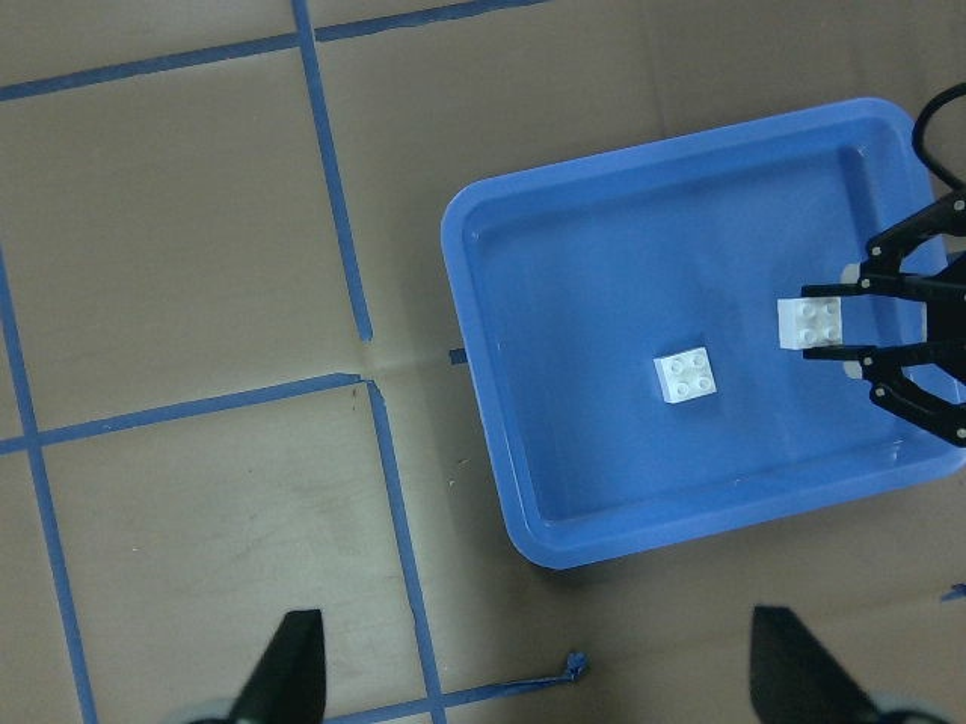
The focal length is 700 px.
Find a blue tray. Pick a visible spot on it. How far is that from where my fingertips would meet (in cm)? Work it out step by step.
Where the fingertips would meet: pixel (540, 614), depth ≈ 16.0 cm
Blue tray: pixel (609, 263), depth ≈ 49.8 cm
Ahead = object depth - fingertip depth = 49.8 - 16.0 = 33.8 cm
Right of the fingertips ≈ 7.3 cm
Down from the fingertips ≈ -12.8 cm
Distance = √(ahead² + right² + down²) = √(33.8² + 7.3² + (-12.8)²) = 36.9 cm
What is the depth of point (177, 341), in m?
0.488
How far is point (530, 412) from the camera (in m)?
0.498
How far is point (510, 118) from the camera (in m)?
0.495
